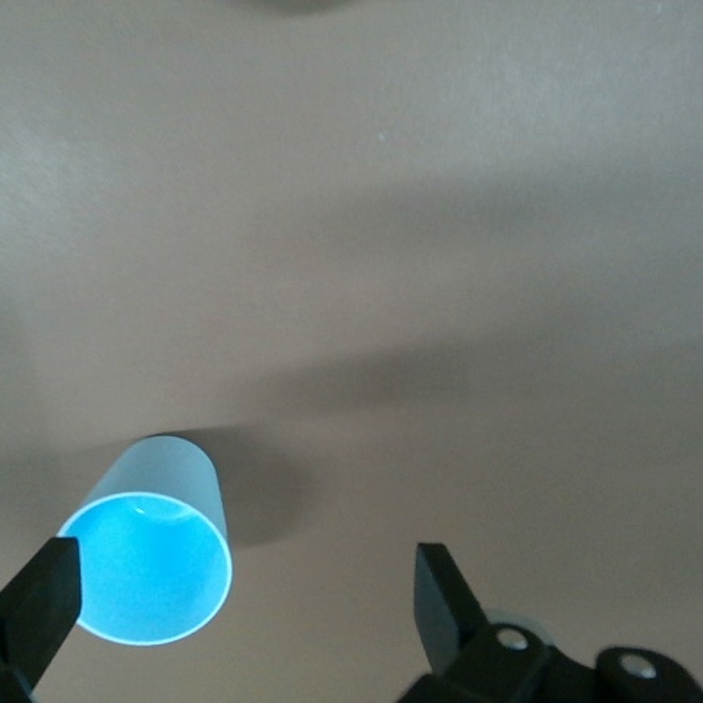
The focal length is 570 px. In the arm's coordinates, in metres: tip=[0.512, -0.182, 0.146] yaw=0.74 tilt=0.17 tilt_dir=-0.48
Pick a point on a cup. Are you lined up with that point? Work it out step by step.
Cup: at (151, 533)
Going straight down, the gripper lands at: (248, 403)
Error right in the image ≈ -0.056 m
Error up in the image ≈ -0.068 m
Image right, in the arm's axes = (cos(yaw), sin(yaw)) = (cos(0.74), sin(0.74)) = (0.738, 0.674)
Image up, in the arm's axes = (-sin(yaw), cos(yaw)) = (-0.674, 0.738)
Move = error right × image right + error up × image up = -0.056 × (0.738, 0.674) + (-0.068) × (-0.674, 0.738) = (0.005, -0.088) m
Goal = tip + move = (0.512, -0.182) + (0.005, -0.088) = (0.517, -0.270) m
Distance to move = √(0.005² + (-0.088)²) = 0.088 m
Lined up (within 0.02 m)? 0.088 ≥ 0.02, so no
